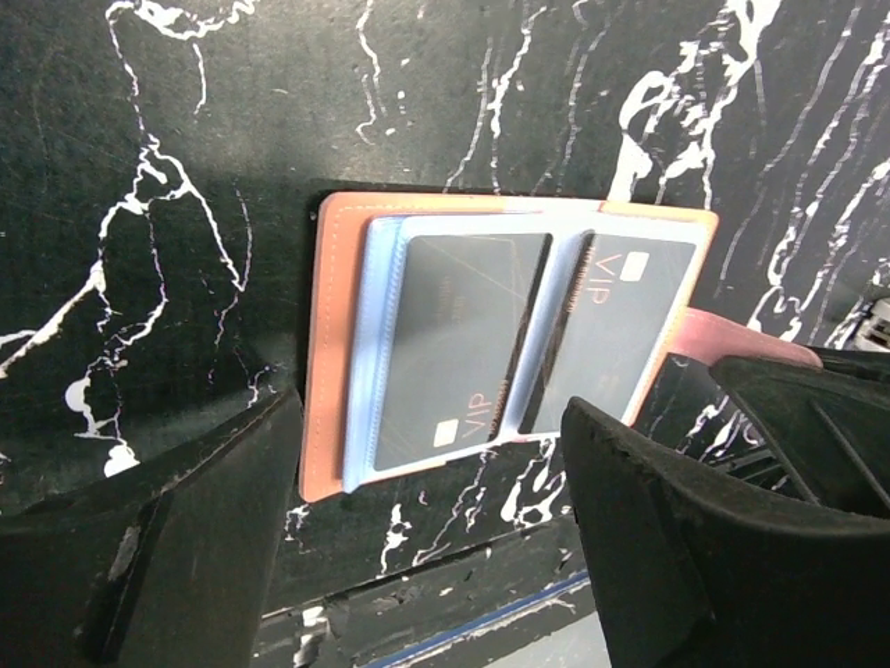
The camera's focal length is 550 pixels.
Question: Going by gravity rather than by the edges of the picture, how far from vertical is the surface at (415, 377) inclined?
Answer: 87°

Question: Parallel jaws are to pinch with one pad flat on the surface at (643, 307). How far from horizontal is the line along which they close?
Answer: 83°

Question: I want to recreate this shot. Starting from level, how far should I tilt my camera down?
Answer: 46°

